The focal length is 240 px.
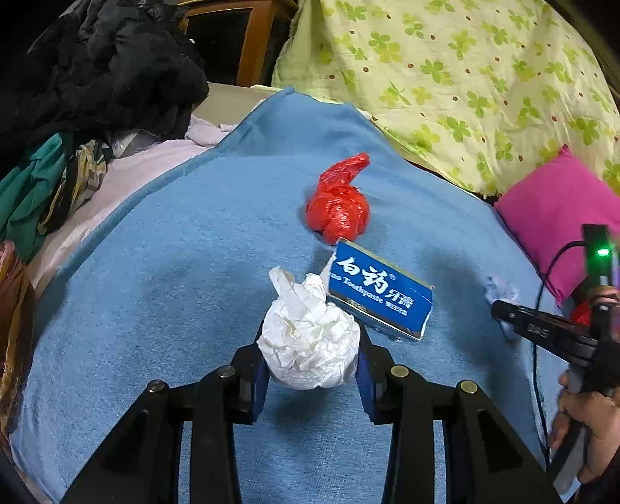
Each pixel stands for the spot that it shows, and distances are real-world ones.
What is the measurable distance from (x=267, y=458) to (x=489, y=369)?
20.4 cm

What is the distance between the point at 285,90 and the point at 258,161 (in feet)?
0.879

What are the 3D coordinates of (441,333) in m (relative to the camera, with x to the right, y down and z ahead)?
(0.118, 0.061, 0.182)

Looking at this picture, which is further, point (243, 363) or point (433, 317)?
point (433, 317)

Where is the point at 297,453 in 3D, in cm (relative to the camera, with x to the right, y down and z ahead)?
(-0.7, 10.6, 10.4)

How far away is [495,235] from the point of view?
369 mm

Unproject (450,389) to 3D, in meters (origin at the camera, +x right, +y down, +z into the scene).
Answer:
(0.054, 0.047, 0.070)

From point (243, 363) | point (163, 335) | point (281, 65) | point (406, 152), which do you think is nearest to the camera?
point (243, 363)

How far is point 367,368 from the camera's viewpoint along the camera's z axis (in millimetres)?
83

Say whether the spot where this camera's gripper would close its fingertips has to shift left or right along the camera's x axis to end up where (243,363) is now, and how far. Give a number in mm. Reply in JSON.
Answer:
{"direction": "left", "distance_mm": 25}

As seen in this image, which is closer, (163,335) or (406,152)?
(163,335)

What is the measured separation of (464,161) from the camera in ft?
1.969

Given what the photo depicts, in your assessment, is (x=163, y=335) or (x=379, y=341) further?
(x=379, y=341)

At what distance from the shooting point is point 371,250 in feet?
0.779

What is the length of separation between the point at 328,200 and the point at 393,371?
16.2cm

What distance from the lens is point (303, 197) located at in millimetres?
279

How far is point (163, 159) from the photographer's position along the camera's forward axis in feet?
0.997

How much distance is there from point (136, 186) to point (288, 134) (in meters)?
0.283

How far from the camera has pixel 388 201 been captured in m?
0.322

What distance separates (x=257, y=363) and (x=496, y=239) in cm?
48.0

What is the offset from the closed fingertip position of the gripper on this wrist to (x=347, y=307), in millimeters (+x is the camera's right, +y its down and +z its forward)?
(25, -7, 24)

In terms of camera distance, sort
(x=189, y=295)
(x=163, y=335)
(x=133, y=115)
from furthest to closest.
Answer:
(x=133, y=115)
(x=189, y=295)
(x=163, y=335)

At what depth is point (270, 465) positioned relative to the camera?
96mm

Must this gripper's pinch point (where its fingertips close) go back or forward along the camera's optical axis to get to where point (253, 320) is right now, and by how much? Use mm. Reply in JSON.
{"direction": "forward", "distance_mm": 27}

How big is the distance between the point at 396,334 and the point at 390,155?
1.426 feet

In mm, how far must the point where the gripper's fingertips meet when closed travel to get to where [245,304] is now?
57

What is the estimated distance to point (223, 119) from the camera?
425mm
